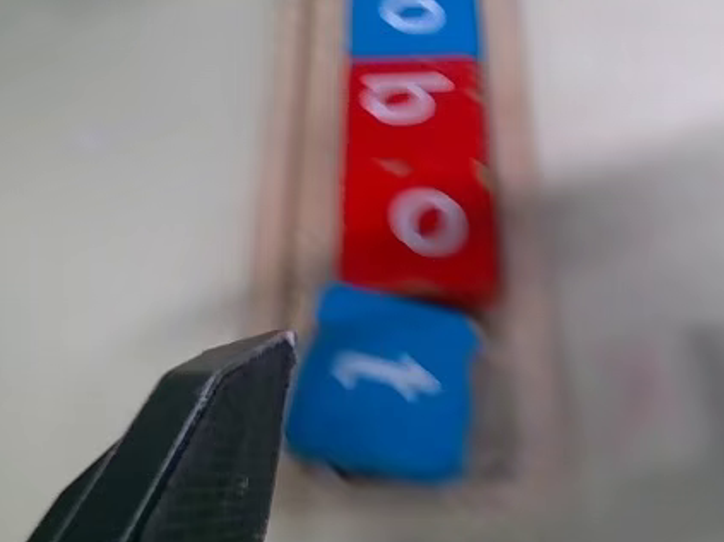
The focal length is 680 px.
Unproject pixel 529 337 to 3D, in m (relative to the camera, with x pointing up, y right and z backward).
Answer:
(-0.013, 0.034, -0.133)

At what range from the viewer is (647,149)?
0.512ft

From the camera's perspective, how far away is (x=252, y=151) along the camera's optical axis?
0.161m

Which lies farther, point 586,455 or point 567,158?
point 567,158

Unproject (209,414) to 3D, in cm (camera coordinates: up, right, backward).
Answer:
(-1.5, -1.6, -7.2)

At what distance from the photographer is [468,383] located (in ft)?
0.395

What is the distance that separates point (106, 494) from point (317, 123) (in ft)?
0.378

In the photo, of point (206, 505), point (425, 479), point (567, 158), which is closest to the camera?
point (206, 505)

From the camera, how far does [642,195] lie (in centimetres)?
15.0

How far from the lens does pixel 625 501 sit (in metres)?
0.116

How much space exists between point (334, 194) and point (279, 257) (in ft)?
0.062

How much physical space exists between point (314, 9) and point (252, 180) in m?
0.056

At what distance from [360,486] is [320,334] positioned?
0.028 meters

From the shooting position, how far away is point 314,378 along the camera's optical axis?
118 mm

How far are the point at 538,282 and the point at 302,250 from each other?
50mm

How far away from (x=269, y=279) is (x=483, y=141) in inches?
2.17

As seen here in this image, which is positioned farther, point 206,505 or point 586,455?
point 586,455

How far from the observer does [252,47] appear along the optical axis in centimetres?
17.8

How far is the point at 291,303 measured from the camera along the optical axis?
0.140 m

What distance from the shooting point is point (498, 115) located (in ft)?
0.532

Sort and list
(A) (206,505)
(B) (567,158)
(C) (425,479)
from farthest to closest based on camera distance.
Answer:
(B) (567,158)
(C) (425,479)
(A) (206,505)

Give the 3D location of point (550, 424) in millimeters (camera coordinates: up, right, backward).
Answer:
(-29, 36, -124)
